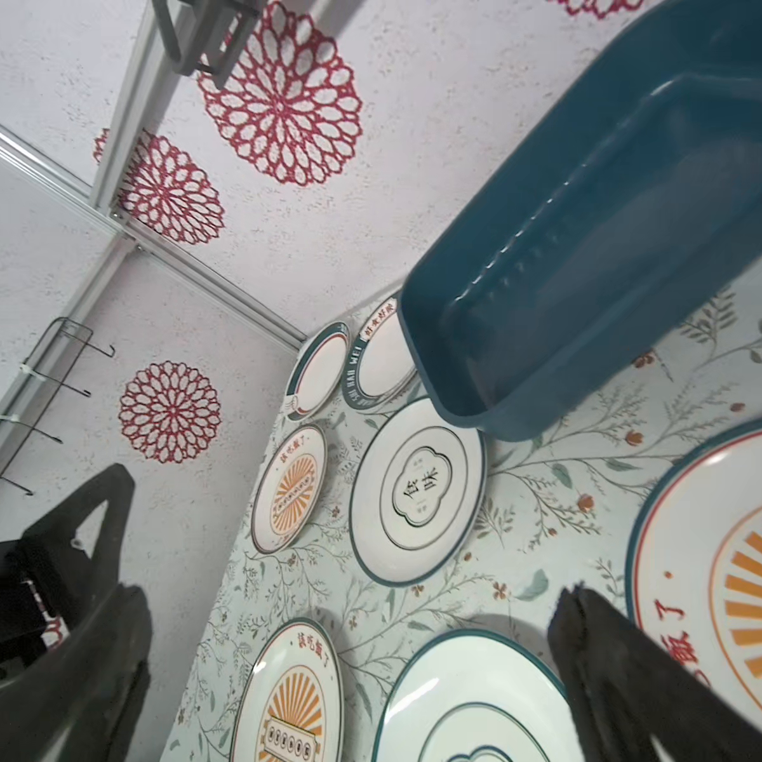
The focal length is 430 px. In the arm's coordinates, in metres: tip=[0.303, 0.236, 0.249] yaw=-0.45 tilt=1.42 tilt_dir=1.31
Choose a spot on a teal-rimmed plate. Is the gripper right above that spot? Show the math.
Teal-rimmed plate: pixel (477, 705)
Where the gripper would land: (756, 757)
Offset right in the picture ≈ -0.140 m
Offset up in the picture ≈ 0.041 m
Picture right, in the arm's axes = (cos(yaw), sin(yaw)) = (cos(-0.45), sin(-0.45)) = (0.900, -0.435)
Picture up, in the arm's axes = (-sin(yaw), cos(yaw)) = (0.435, 0.900)
Move = offset right × picture right + offset up × picture up = -0.140 × (0.900, -0.435) + 0.041 × (0.435, 0.900) = (-0.108, 0.098) m
Goal = tip + move = (0.303, 0.236) + (-0.108, 0.098) = (0.195, 0.334) m
Length of the move = √((-0.108)² + 0.098²) = 0.146 m
Lined up (within 0.02 m)? 0.146 ≥ 0.02, so no
